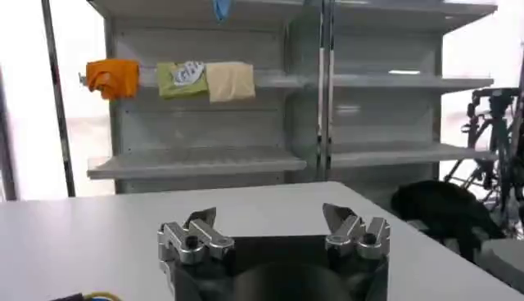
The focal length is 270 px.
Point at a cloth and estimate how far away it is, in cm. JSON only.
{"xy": [111, 74], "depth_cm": 101.7}
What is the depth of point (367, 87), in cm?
122.5
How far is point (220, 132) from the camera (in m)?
1.503
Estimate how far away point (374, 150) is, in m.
1.455
